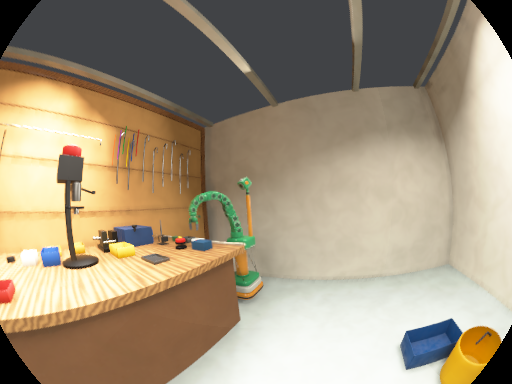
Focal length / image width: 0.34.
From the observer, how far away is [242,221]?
3005 mm

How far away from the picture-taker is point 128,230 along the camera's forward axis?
145.5 centimetres

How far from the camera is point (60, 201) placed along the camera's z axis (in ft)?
3.238

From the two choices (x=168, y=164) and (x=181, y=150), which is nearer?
(x=168, y=164)

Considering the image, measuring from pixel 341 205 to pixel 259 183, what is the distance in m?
1.357

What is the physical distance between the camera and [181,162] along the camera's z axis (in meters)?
2.770

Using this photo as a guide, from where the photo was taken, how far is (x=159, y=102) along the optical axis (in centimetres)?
214.7

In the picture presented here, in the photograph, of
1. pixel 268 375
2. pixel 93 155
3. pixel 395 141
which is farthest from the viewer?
pixel 395 141

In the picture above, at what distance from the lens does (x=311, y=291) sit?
2.060 m

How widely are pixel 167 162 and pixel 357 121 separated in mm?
3037

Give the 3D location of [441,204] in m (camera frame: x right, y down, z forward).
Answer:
(2.814, 0.190, 1.543)

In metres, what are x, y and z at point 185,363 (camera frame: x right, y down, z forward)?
(-0.525, 1.278, 0.761)

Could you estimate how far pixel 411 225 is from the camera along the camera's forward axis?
1792 millimetres

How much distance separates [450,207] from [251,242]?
3.173 meters

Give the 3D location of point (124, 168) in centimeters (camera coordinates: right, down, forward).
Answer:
(-171.0, -30.6, 179.5)

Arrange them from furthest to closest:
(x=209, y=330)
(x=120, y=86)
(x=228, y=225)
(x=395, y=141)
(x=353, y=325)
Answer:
(x=228, y=225)
(x=395, y=141)
(x=120, y=86)
(x=353, y=325)
(x=209, y=330)

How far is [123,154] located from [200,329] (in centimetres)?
218.9

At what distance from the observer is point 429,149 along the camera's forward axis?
164.7 cm

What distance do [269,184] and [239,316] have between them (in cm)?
197.8

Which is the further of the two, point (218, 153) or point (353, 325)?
point (218, 153)

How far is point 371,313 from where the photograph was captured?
1240 millimetres

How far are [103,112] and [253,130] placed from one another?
2.442m

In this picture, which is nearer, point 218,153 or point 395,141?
point 395,141
